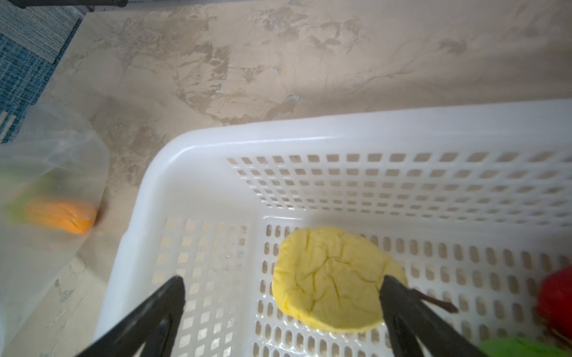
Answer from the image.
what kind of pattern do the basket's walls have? rows of small slots
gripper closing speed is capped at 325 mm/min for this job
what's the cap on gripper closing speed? 325 mm/min
What is the depth value of the wrinkled yellow toy fruit at (334,278) in centimetres? Return JSON. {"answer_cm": 12.8}
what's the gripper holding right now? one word nothing
what is distance of pixel (424,116) to the camera
(in centimetres) Return JSON. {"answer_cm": 8.5}
Does pixel (460,45) lie beyond 30 cm of the camera? Return JSON. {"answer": false}
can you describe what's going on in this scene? a white plastic basket with slotted sides sits on a mottled brownish surface, with a lumpy yellow item inside and some red and green things at the right edge. off to the left there's a cloudy see-through bag or container with something orange and green in it. dark gripper fingers poke in from the bottom.
Tell me whether pixel (304,161) is closer to the camera than pixel (436,262). Return JSON. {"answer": true}
